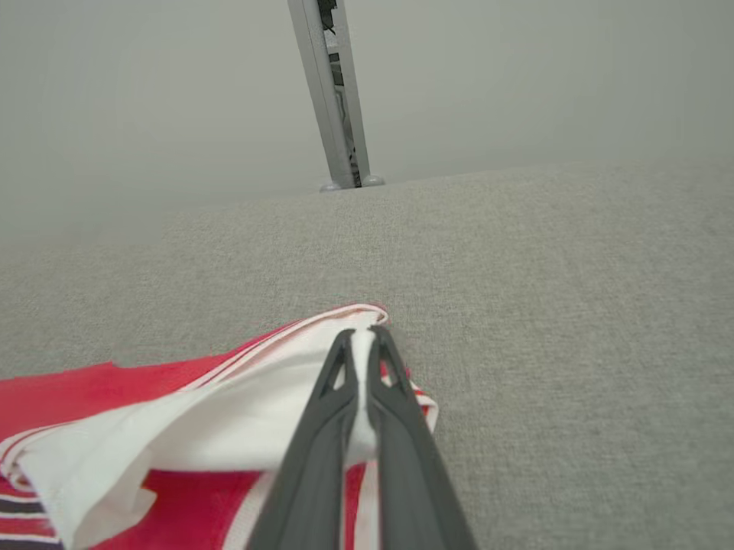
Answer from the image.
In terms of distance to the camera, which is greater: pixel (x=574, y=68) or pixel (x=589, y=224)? pixel (x=574, y=68)
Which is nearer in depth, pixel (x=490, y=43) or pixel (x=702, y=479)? pixel (x=702, y=479)
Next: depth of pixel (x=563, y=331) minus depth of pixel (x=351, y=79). around -376 millimeters
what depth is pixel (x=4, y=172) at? around 641 millimeters
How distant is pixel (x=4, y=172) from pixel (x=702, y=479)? around 950 millimeters
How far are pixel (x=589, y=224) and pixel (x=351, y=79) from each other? around 428 millimeters
